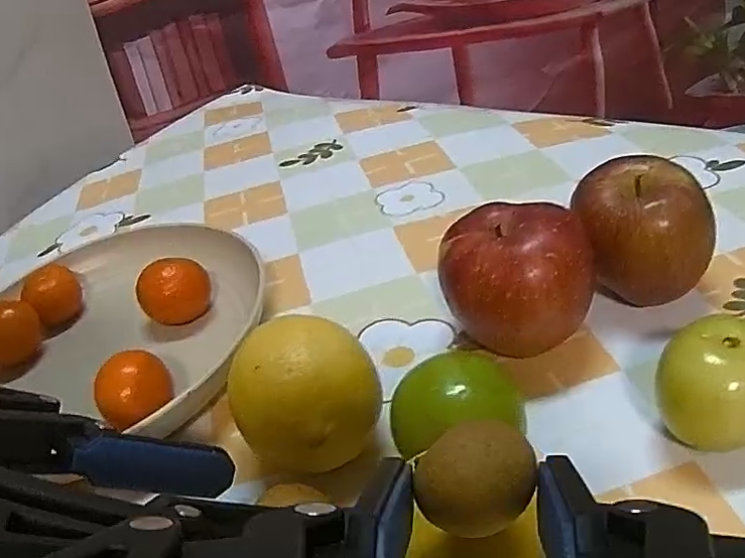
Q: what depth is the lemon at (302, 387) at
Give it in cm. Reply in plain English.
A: 24.3cm.
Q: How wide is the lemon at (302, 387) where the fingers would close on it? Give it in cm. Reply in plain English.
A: I'd say 5.2cm.
